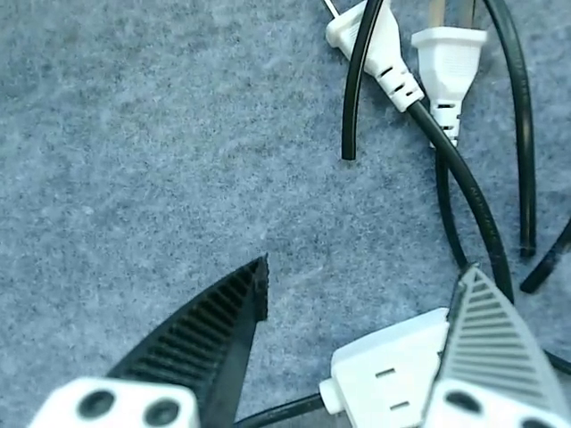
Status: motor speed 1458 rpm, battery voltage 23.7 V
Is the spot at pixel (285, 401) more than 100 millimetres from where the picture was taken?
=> yes
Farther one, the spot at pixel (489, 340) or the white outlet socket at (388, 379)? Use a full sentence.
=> Of the pair the spot at pixel (489, 340) and the white outlet socket at (388, 379), the one farther out is the white outlet socket at (388, 379).
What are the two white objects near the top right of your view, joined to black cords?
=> Electrical plugs
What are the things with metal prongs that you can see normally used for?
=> Connecting to mains power
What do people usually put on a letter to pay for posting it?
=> A postage stamp
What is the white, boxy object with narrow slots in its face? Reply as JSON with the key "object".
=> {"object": "power outlet socket"}
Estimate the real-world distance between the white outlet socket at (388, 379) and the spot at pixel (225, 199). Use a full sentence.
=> The actual distance between the white outlet socket at (388, 379) and the spot at pixel (225, 199) is close to 89 millimetres.
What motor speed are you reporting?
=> My motor speed is 1458 rpm.
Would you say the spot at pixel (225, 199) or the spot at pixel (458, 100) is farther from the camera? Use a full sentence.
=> Of the spot at pixel (225, 199) and the spot at pixel (458, 100), the more remote from the camera is the spot at pixel (225, 199).
